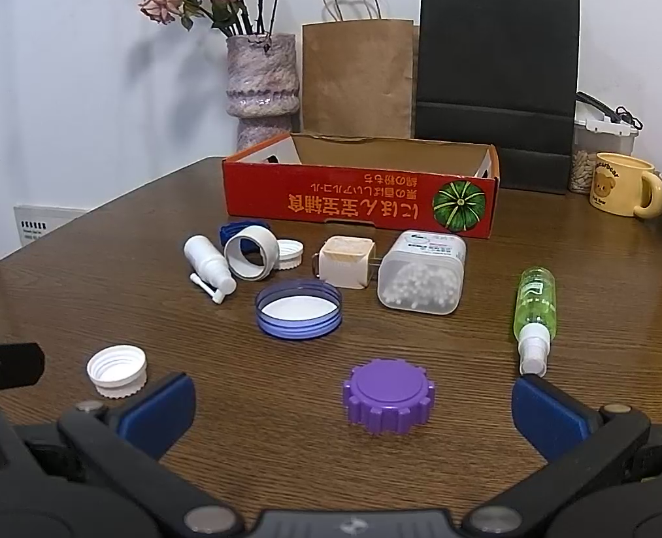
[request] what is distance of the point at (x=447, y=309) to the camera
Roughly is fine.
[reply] Roughly 0.37 m.
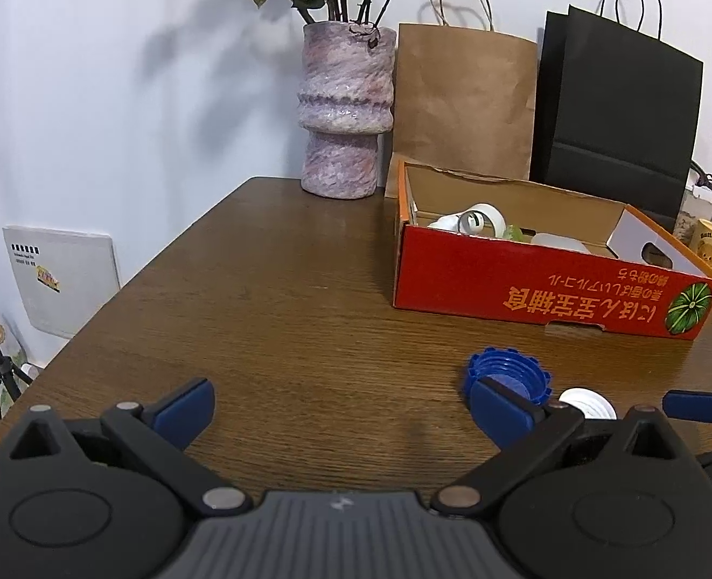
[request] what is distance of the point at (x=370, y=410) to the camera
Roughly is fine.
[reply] Roughly 0.22 m.
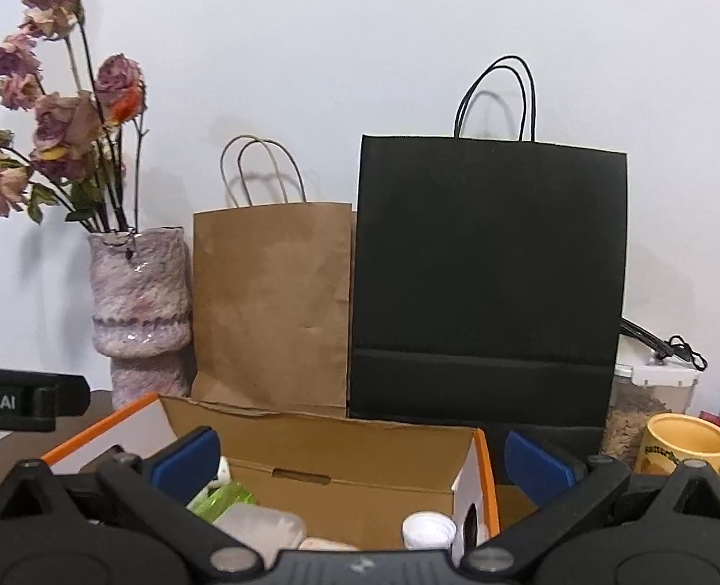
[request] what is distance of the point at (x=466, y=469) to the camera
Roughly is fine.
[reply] Roughly 0.35 m.
